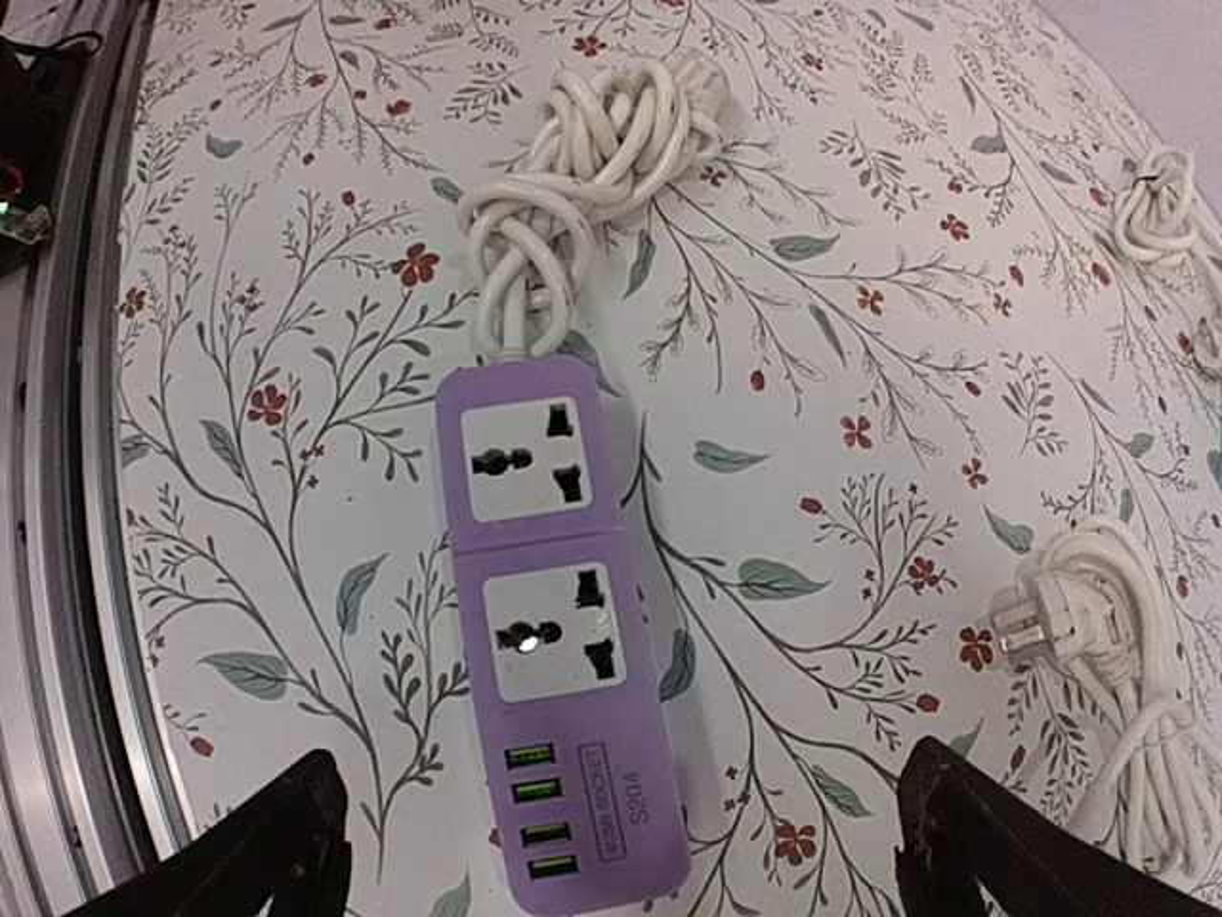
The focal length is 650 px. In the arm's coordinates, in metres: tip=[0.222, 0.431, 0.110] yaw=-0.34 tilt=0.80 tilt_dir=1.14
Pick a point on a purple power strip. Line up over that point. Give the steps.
Purple power strip: pixel (545, 669)
Where the gripper would land: (595, 753)
Error right in the picture ≈ -0.012 m
Error up in the picture ≈ 0.022 m
Picture right, in the arm's axes = (cos(yaw), sin(yaw)) = (cos(-0.34), sin(-0.34)) = (0.943, -0.333)
Picture up, in the arm's axes = (-sin(yaw), cos(yaw)) = (0.333, 0.943)
Move = error right · picture right + error up · picture up = -0.012 · (0.943, -0.333) + 0.022 · (0.333, 0.943) = (-0.004, 0.025) m
New position = tip + move = (0.222, 0.431) + (-0.004, 0.025) = (0.218, 0.456) m
Length of the move = √((-0.004)² + 0.025²) = 0.025 m
Lined up already (within 0.02 m)? 0.025 ≥ 0.02, so no
